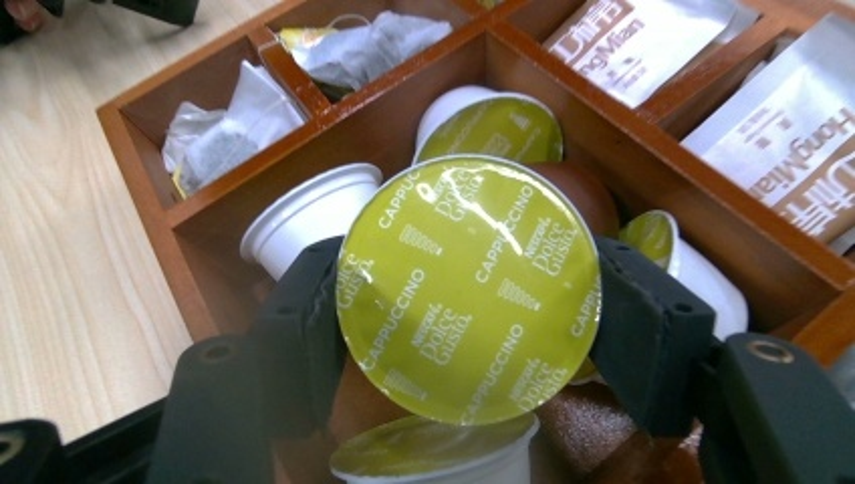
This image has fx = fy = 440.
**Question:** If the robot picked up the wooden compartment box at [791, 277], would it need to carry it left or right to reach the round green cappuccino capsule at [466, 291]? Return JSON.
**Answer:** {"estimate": "left"}

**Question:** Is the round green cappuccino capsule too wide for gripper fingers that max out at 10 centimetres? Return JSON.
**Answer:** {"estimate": false}

